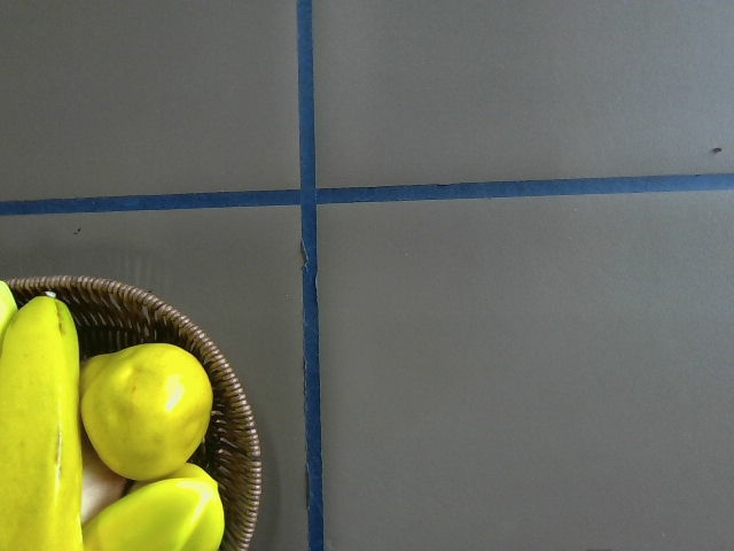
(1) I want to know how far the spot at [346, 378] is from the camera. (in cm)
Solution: 35.0
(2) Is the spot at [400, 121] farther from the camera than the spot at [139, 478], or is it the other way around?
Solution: spot at [400, 121]
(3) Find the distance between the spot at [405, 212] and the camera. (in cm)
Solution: 34.5
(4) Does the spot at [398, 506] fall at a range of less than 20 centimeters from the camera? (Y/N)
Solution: N.
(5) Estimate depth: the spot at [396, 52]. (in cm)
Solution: 34.4
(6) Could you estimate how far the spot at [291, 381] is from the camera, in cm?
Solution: 35.1
